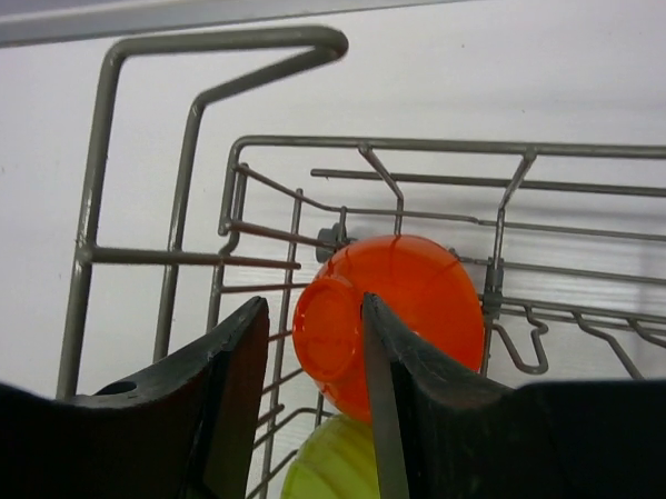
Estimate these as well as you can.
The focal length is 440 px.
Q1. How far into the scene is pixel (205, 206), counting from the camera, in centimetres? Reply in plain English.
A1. In camera coordinates, pixel (205, 206) has a depth of 37.6cm.

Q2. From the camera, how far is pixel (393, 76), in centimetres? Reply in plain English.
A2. From the lens, pixel (393, 76) is about 33.5cm away.

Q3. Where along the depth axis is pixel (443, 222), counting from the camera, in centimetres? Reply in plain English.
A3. From where the picture was taken, pixel (443, 222) is about 31.6cm away.

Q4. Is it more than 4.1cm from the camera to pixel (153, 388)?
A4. yes

